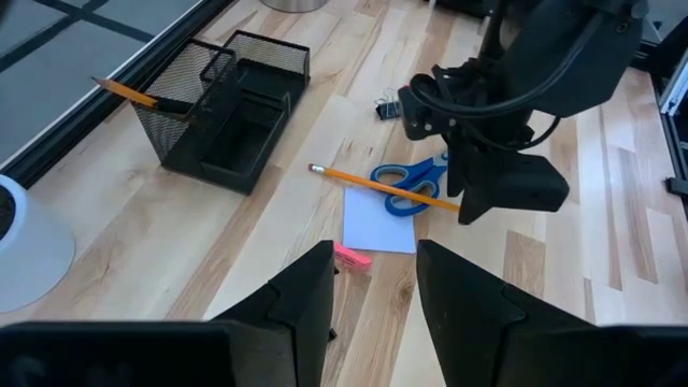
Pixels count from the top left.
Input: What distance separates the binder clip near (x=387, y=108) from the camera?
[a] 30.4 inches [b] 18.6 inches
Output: [b] 18.6 inches
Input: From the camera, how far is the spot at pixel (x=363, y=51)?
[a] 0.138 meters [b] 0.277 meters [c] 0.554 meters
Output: [c] 0.554 meters
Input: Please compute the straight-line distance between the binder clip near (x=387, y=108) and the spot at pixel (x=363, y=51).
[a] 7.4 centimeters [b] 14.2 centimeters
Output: [b] 14.2 centimeters
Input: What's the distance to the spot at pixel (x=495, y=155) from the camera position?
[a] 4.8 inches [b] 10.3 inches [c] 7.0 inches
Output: [b] 10.3 inches
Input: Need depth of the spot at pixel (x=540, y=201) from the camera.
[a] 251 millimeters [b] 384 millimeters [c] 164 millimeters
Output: [a] 251 millimeters
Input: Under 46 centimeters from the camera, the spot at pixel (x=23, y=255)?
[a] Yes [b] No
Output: [a] Yes
